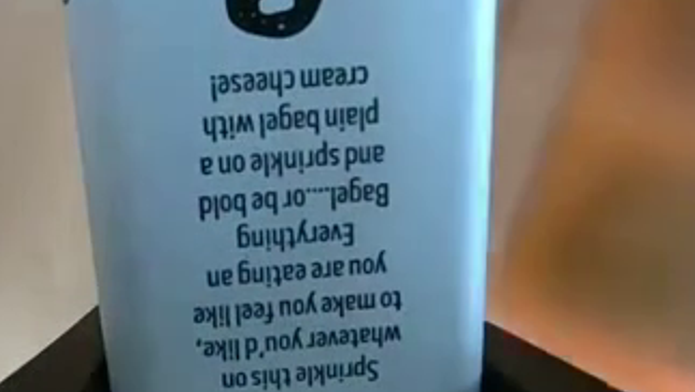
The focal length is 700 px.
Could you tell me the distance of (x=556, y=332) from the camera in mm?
195

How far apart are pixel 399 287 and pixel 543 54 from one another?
0.498ft

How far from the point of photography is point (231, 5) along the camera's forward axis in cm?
6.2

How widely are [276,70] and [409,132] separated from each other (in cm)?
1.4

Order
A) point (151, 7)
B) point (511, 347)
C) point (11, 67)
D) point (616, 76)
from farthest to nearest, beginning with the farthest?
point (616, 76), point (11, 67), point (511, 347), point (151, 7)

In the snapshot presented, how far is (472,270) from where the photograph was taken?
0.248 feet

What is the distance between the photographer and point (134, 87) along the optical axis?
0.06 meters

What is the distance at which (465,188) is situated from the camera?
0.238 feet

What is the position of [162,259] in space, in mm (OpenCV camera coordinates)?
(-18, 6, 66)

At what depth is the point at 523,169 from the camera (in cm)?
21.0

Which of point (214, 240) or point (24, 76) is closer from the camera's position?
point (214, 240)

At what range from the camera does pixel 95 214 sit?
6.7 cm

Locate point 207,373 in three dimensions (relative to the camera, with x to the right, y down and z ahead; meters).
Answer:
(-0.014, 0.018, 0.070)

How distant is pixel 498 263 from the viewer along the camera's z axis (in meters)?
0.21

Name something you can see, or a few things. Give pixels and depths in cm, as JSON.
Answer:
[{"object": "seasoning jar", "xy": [278, 207], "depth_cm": 6.8}]

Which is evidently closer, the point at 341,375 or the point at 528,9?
the point at 341,375

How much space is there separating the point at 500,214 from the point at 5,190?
0.13m

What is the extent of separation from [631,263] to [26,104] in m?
0.15
